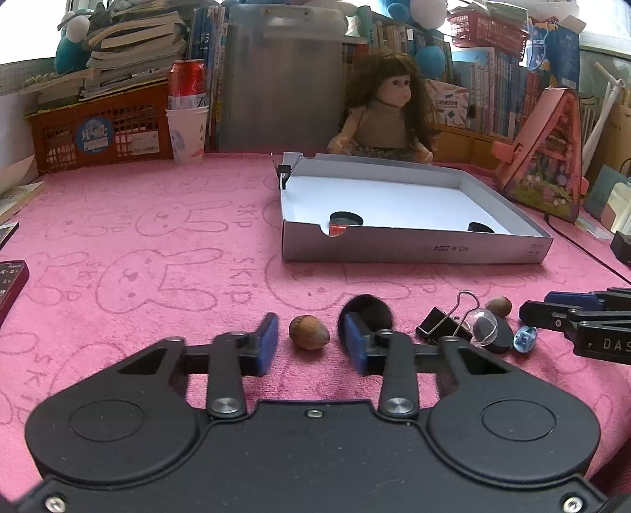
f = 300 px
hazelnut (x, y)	[308, 332]
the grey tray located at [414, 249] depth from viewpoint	24 cm
